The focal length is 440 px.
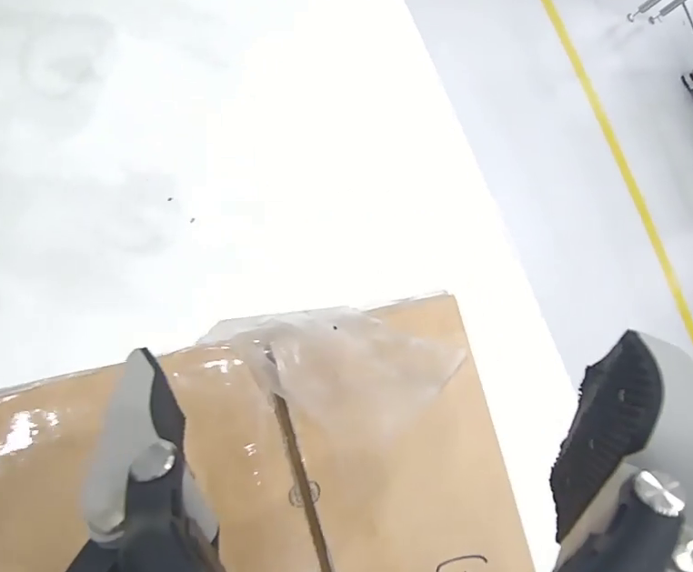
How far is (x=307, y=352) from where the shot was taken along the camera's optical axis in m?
0.203

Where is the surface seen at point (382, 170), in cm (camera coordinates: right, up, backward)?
(3.2, 11.7, -46.1)

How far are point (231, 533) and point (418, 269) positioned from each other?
32.4 centimetres

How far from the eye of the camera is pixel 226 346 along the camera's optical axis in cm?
19.0

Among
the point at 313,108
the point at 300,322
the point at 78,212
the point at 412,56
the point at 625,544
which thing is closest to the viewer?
the point at 625,544

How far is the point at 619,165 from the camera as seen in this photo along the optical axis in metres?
1.970

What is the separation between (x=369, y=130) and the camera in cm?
46.9

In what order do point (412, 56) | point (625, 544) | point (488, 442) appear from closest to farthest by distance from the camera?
point (625, 544), point (488, 442), point (412, 56)

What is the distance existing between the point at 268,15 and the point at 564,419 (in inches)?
21.33

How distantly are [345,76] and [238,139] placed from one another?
5.77 inches

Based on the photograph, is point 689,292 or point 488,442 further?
point 689,292

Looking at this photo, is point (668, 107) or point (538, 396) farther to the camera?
point (668, 107)

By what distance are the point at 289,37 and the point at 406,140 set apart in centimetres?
15.2

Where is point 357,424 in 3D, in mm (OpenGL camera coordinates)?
(3, -67, -206)

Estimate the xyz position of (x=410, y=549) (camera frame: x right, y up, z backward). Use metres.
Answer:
(0.029, -0.132, -0.202)

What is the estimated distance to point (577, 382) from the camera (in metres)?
1.441

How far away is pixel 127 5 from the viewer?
391mm

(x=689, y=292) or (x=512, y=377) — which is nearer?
(x=512, y=377)

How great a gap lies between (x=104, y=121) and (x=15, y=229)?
0.352 ft

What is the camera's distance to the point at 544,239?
1.558 metres

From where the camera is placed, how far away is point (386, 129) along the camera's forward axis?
1.573 ft

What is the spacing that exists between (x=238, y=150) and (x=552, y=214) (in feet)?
4.921

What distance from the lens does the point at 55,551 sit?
0.147 meters
